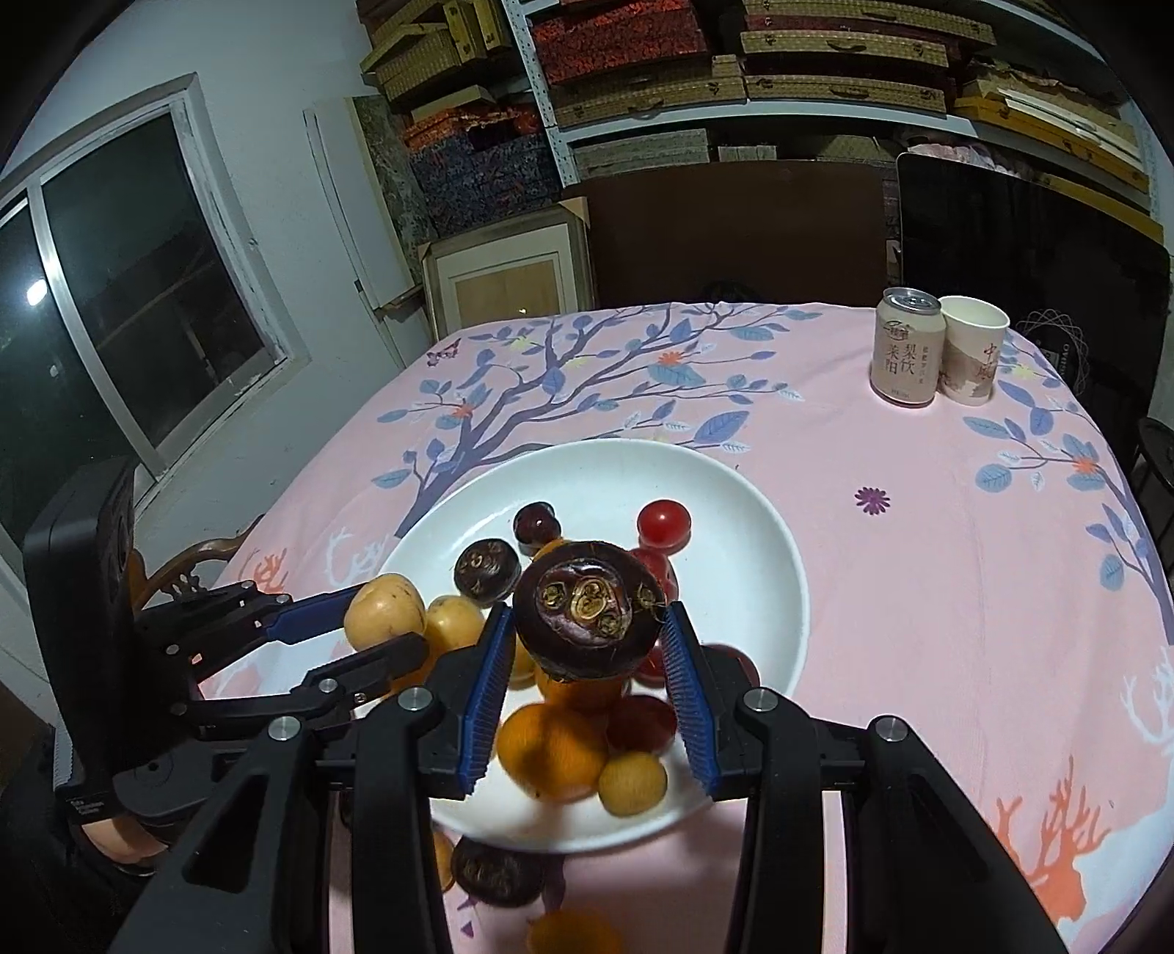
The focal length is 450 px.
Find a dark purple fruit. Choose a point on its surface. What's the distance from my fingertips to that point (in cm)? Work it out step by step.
Where the fingertips would meet: at (594, 625), depth: about 12.9 cm
Dark purple fruit: at (588, 607), depth: about 11.5 cm
Ahead = object depth - fingertip depth = 11.5 - 12.9 = -1.4 cm
Right of the fingertips: about -0.2 cm
Down from the fingertips: about -0.9 cm
Distance = sqrt(ahead^2 + right^2 + down^2) = sqrt((-1.4)^2 + (-0.2)^2 + (-0.9)^2) = 1.7 cm
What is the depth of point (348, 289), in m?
1.223
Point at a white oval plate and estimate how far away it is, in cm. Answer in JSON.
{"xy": [739, 571], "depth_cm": 23.9}
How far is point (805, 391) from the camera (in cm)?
35.9
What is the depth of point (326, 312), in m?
1.180
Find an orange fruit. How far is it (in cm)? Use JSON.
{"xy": [593, 697], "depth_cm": 17.8}
